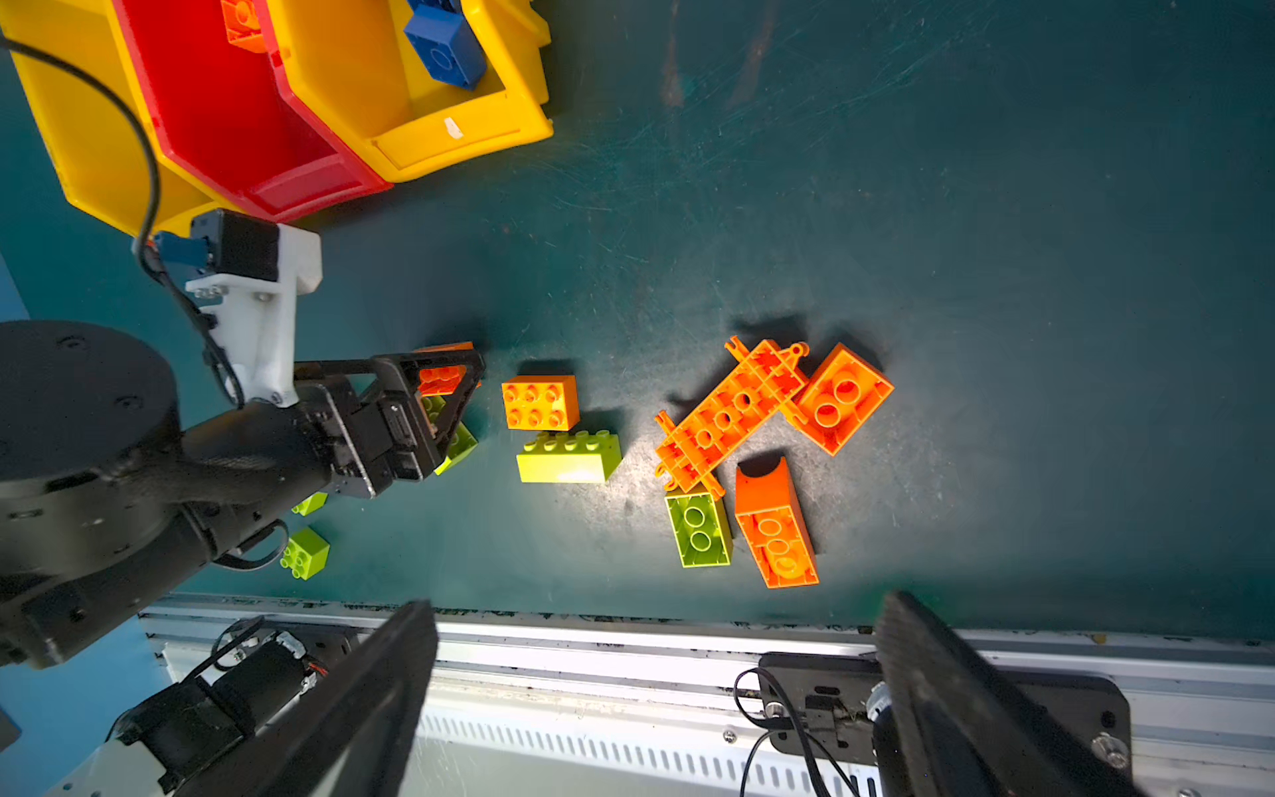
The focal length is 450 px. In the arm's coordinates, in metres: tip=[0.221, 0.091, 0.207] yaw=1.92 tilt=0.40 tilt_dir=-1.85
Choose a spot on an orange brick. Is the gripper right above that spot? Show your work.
Orange brick: pixel (767, 510)
Going straight down, the gripper lands at: (736, 386)
Offset right in the picture ≈ 0.023 m
Offset up in the picture ≈ -0.059 m
Picture right, in the arm's axes = (cos(yaw), sin(yaw)) = (cos(1.92), sin(1.92)) = (-0.342, 0.940)
Picture up, in the arm's axes = (-sin(yaw), cos(yaw)) = (-0.940, -0.342)
Move = offset right · picture right + offset up · picture up = 0.023 · (-0.342, 0.940) + (-0.059) · (-0.940, -0.342) = (0.048, 0.042) m
Target = tip + move = (0.221, 0.091) + (0.048, 0.042) = (0.269, 0.133) m
Distance to move = √(0.048² + 0.042²) = 0.064 m
Lined up (within 0.02 m)? 0.064 ≥ 0.02, so no
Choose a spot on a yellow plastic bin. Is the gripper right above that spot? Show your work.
Yellow plastic bin: pixel (382, 81)
Going straight down, the gripper lands at: (736, 386)
Offset right in the picture ≈ -0.223 m
Offset up in the picture ≈ 0.167 m
Picture right, in the arm's axes = (cos(yaw), sin(yaw)) = (cos(1.92), sin(1.92)) = (-0.342, 0.940)
Picture up, in the arm's axes = (-sin(yaw), cos(yaw)) = (-0.940, -0.342)
Move = offset right · picture right + offset up · picture up = -0.223 · (-0.342, 0.940) + 0.167 · (-0.940, -0.342) = (-0.081, -0.267) m
Target = tip + move = (0.221, 0.091) + (-0.081, -0.267) = (0.140, -0.176) m
Distance to move = √((-0.081)² + (-0.267)²) = 0.279 m
Lined up (within 0.02 m)? 0.279 ≥ 0.02, so no
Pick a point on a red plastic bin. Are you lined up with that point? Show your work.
Red plastic bin: pixel (263, 153)
Going straight down, the gripper lands at: (736, 386)
Offset right in the picture ≈ -0.338 m
Offset up in the picture ≈ 0.135 m
Picture right, in the arm's axes = (cos(yaw), sin(yaw)) = (cos(1.92), sin(1.92)) = (-0.342, 0.940)
Picture up, in the arm's axes = (-sin(yaw), cos(yaw)) = (-0.940, -0.342)
Move = offset right · picture right + offset up · picture up = -0.338 · (-0.342, 0.940) + 0.135 · (-0.940, -0.342) = (-0.011, -0.364) m
Target = tip + move = (0.221, 0.091) + (-0.011, -0.364) = (0.210, -0.273) m
Distance to move = √((-0.011)² + (-0.364)²) = 0.364 m
Lined up (within 0.02 m)? 0.364 ≥ 0.02, so no
